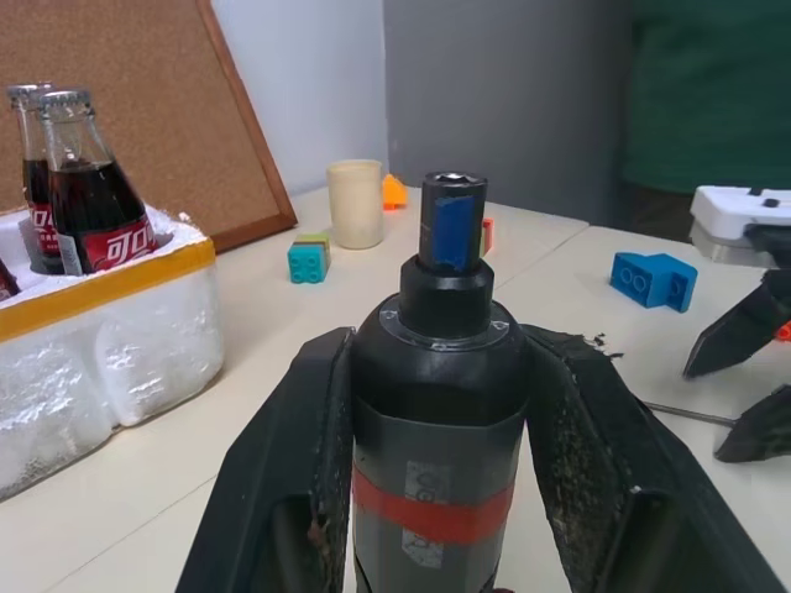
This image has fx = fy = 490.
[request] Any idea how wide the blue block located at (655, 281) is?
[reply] 0.065 meters
